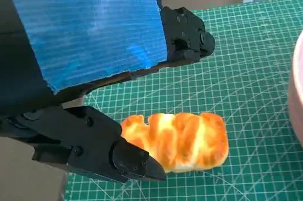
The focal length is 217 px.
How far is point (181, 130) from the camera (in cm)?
20.7
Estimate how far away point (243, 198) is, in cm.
21.1
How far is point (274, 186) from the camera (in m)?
0.212
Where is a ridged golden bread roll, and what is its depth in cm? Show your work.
Pixel: (176, 140)
Edge pixels: (174, 114), (176, 172)
Size in the image = sqrt((176 - 174)**2 + (172 - 114)**2) = 58 px
Actual size ~ 5.8 cm
Depth = focal length * actual size / size in the image = 217 * 5.8 / 58 = 21.7 cm
